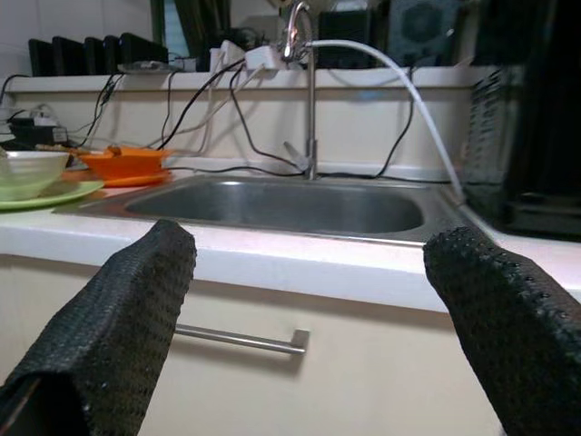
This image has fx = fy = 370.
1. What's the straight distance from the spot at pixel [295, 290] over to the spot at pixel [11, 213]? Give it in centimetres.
Best guess: 40.8 cm.
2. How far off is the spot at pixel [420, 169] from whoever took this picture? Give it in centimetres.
I'd say 81.3 cm.
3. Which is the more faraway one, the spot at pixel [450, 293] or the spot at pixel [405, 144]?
The spot at pixel [405, 144], it's more distant.
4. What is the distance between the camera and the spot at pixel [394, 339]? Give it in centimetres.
I'd say 35.1 cm.
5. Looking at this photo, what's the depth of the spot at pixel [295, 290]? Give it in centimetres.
That's 35.6 cm.
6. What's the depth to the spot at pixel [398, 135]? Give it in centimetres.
The camera is 81.6 cm from the spot at pixel [398, 135].
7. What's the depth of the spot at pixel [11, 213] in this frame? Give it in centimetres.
Looks like 49.0 cm.
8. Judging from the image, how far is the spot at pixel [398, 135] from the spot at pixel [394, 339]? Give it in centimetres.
Best guess: 56.8 cm.
